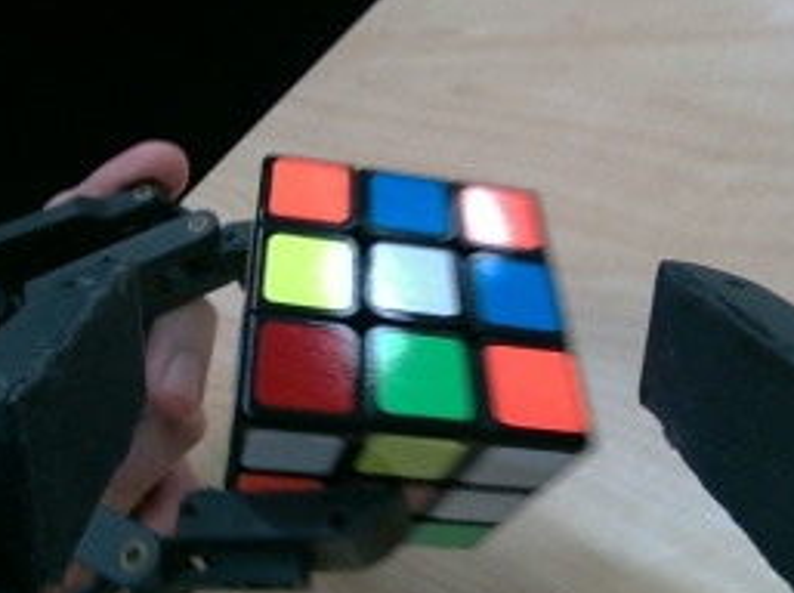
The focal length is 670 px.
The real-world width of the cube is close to 5.8 cm.
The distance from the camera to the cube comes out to 11.2 cm.
